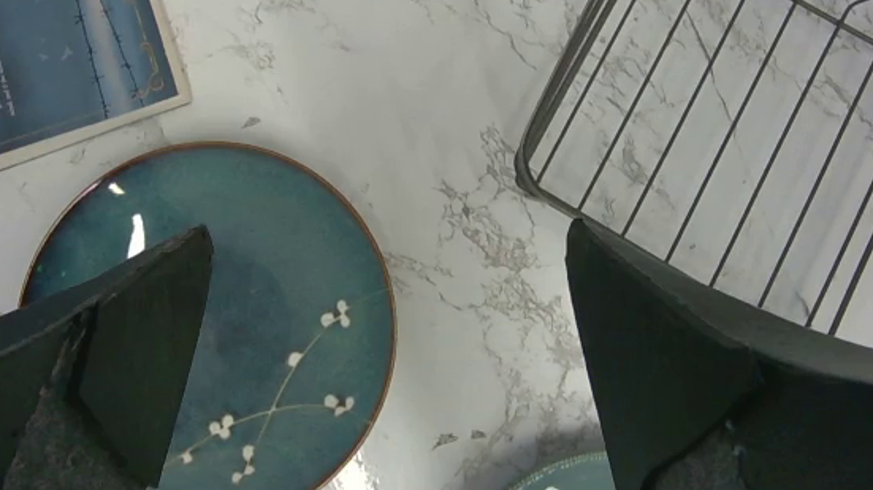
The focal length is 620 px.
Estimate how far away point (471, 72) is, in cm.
40.1
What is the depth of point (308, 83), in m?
0.398
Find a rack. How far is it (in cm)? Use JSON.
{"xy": [712, 116], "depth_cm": 40.2}
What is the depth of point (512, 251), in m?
0.389
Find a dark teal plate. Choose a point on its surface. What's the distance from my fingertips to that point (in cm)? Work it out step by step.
Where the fingertips would meet: at (385, 237), depth ≈ 14.9 cm
Dark teal plate: at (293, 362), depth ≈ 36.7 cm
Ahead = object depth − fingertip depth = 36.7 − 14.9 = 21.8 cm
Right of the fingertips ≈ -5.6 cm
Down from the fingertips ≈ 10.1 cm
Straight-line distance = √(ahead² + right² + down²) = √(21.8² + (-5.6)² + 10.1²) = 24.7 cm
